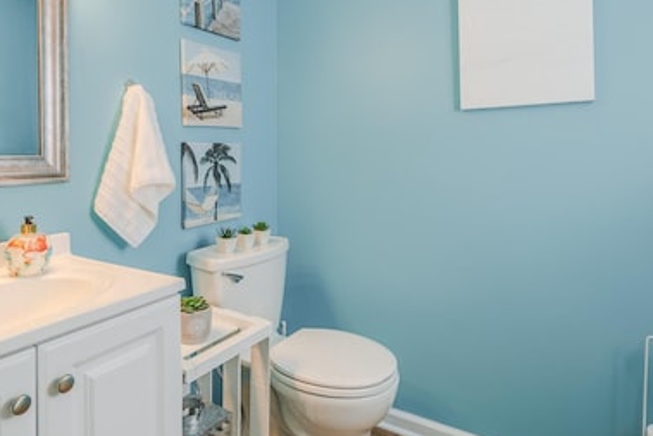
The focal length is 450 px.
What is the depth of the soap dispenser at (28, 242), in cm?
112.3
